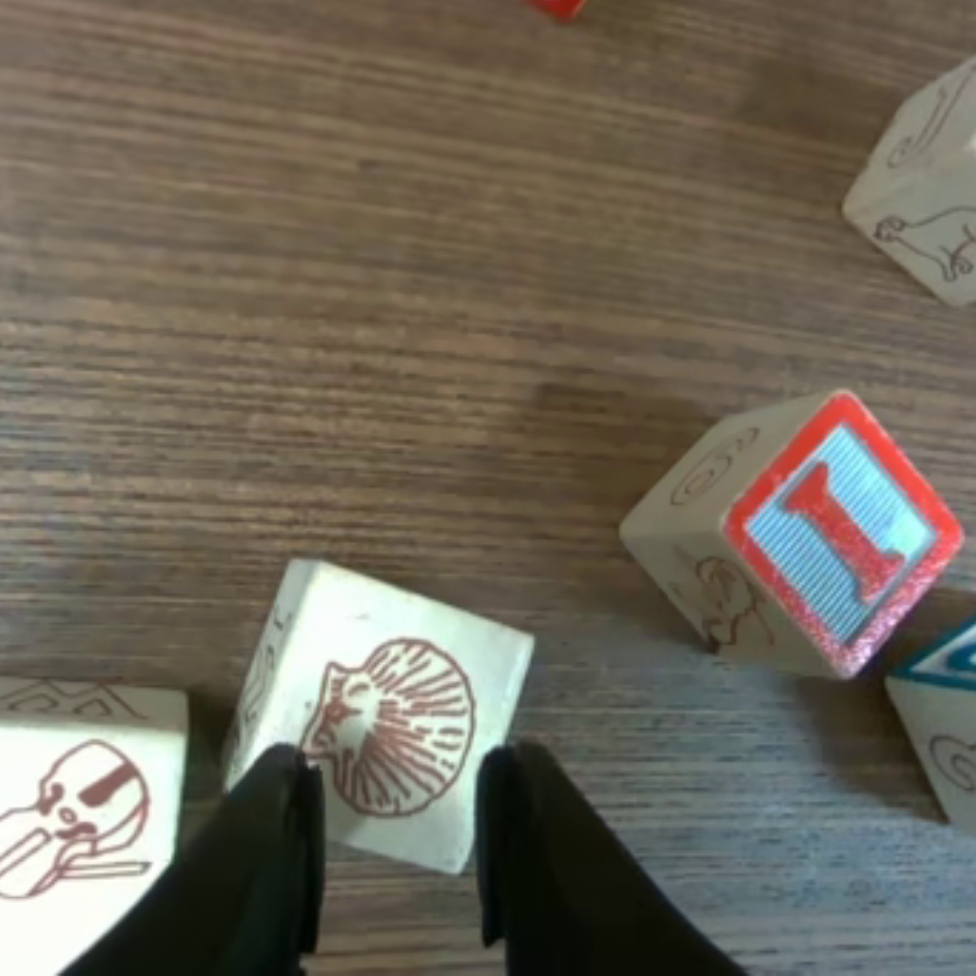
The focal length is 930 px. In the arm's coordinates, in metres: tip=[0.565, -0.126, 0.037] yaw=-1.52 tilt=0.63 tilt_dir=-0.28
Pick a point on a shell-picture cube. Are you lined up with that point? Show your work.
Shell-picture cube: at (389, 717)
Going straight down, the gripper lands at: (376, 765)
Gap right in the picture ≈ 0.001 m
Gap up in the picture ≈ 0.005 m
Picture right, in the arm's axes = (cos(yaw), sin(yaw)) = (cos(-1.52), sin(-1.52)) = (0.051, -0.999)
Picture up, in the arm's axes = (-sin(yaw), cos(yaw)) = (0.999, 0.051)
Move = gap right × picture right + gap up × picture up = 0.001 × (0.051, -0.999) + 0.005 × (0.999, 0.051) = (0.005, -0.001) m
Target = tip + move = (0.565, -0.126) + (0.005, -0.001) = (0.570, -0.127) m
Length of the move = √(0.005² + (-0.001)²) = 0.005 m
Lined up (within 0.02 m)? 0.005 < 0.02, so yes
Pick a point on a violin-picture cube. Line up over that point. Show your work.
Violin-picture cube: at (44, 817)
Going straight down, the gripper lands at: (376, 765)
Gap right in the picture ≈ -0.037 m
Gap up in the picture ≈ -0.006 m
Picture right, in the arm's axes = (cos(yaw), sin(yaw)) = (cos(-1.52), sin(-1.52)) = (0.051, -0.999)
Picture up, in the arm's axes = (-sin(yaw), cos(yaw)) = (0.999, 0.051)
Move = gap right × picture right + gap up × picture up = -0.037 × (0.051, -0.999) + (-0.006) × (0.999, 0.051) = (-0.008, 0.037) m
Target = tip + move = (0.565, -0.126) + (-0.008, 0.037) = (0.557, -0.089) m
Length of the move = √((-0.008)² + 0.037²) = 0.038 m
Lined up to begin with (within 0.02 m)? 0.038 ≥ 0.02, so no
